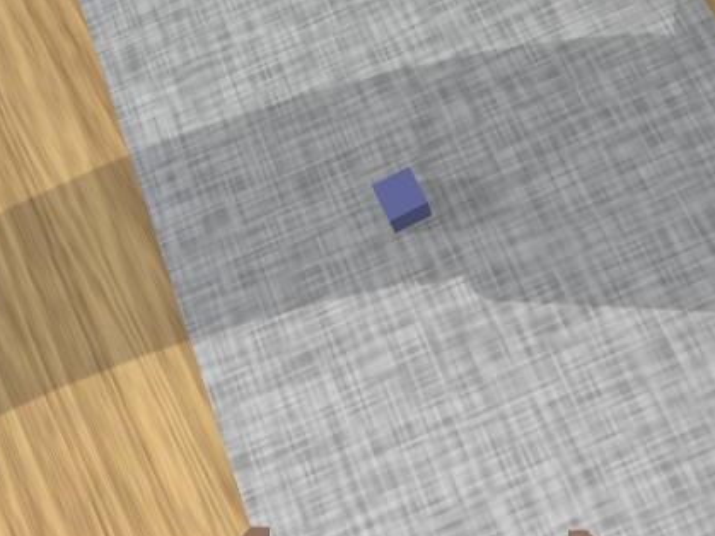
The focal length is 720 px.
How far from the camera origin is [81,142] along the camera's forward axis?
0.416m

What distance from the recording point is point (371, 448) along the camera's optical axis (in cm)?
34.3

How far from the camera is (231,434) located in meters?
0.358

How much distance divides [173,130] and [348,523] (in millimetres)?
227

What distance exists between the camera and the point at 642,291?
1.102 ft

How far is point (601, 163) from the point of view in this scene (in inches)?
13.97

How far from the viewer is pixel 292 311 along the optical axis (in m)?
0.367

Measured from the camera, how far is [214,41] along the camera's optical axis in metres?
0.414

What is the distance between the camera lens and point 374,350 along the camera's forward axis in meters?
0.354

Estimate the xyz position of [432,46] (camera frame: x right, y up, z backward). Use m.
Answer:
(0.041, 0.119, -0.388)

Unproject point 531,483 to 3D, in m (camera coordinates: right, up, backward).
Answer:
(0.080, -0.099, -0.325)
